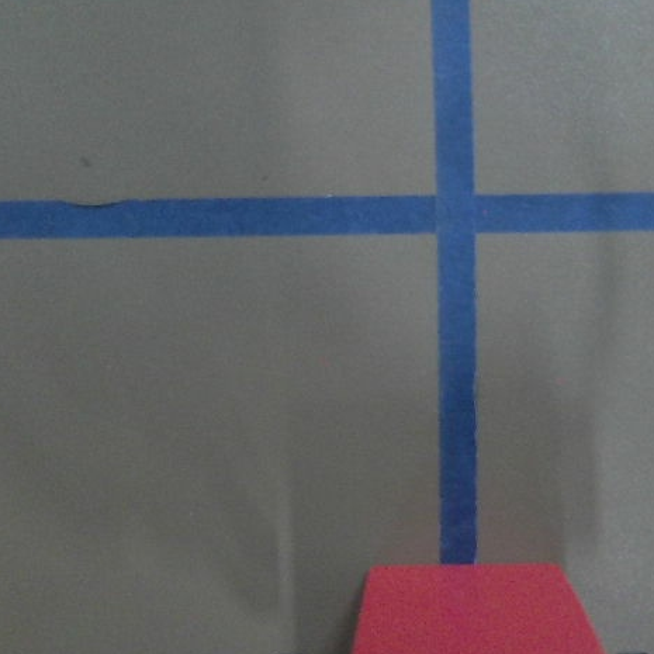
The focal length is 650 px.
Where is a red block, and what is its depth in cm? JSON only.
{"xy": [501, 611], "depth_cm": 15.0}
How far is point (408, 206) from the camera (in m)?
0.172
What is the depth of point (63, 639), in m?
0.178
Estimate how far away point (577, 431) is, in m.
0.174
